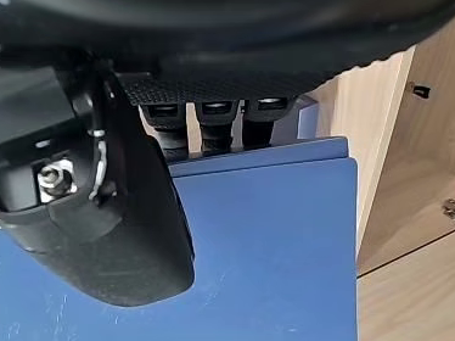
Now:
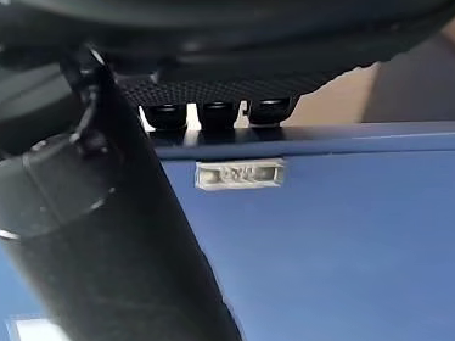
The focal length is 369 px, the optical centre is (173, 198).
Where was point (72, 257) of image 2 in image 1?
moved
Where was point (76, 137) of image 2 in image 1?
moved
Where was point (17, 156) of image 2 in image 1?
on the gripper
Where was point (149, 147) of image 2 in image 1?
on the gripper
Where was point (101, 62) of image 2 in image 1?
on the gripper
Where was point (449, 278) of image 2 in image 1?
hidden
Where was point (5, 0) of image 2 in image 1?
on the gripper
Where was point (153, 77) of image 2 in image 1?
on the gripper
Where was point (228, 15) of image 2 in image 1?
on the gripper
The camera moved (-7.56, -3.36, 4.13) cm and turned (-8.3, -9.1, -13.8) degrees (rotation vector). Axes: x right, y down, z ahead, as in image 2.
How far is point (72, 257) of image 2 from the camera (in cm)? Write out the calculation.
In image 1: it moved, so can't triangulate
Depth ~ 6.3 cm
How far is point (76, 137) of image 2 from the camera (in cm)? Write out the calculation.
In image 1: it moved, so can't triangulate
Depth ~ 5.6 cm
